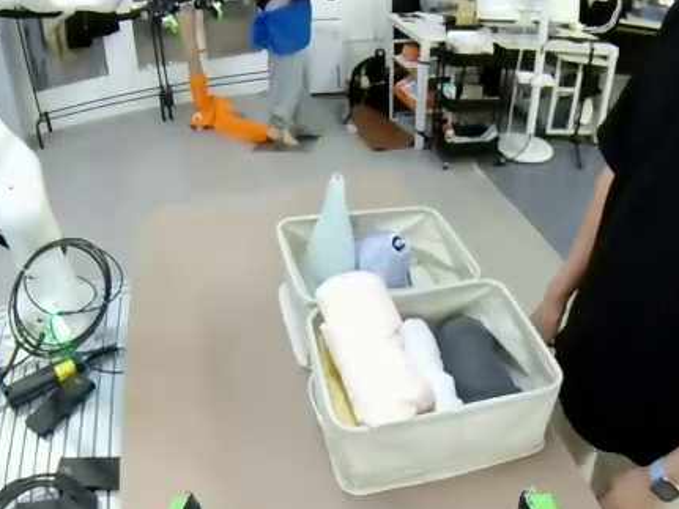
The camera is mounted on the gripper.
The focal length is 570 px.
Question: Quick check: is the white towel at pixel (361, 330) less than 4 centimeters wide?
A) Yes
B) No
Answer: B

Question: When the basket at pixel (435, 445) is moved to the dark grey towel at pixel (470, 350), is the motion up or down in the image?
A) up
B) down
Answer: A

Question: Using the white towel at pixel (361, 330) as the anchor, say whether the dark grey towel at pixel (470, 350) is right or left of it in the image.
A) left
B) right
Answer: B

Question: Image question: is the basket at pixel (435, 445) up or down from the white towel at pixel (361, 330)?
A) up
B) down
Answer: B

